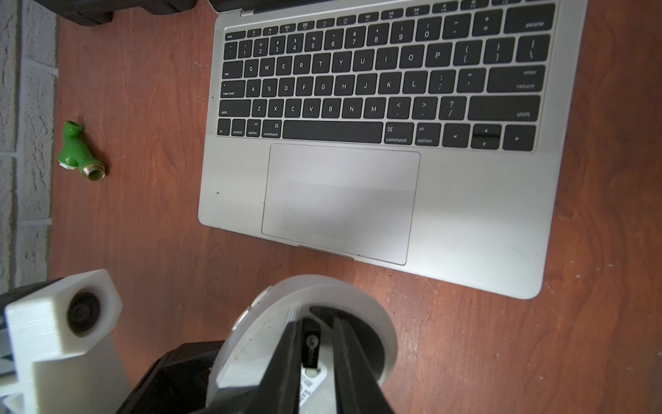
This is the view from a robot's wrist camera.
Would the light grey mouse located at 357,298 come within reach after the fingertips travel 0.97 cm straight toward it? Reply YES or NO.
NO
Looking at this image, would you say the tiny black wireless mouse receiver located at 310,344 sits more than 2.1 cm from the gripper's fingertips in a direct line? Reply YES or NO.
NO
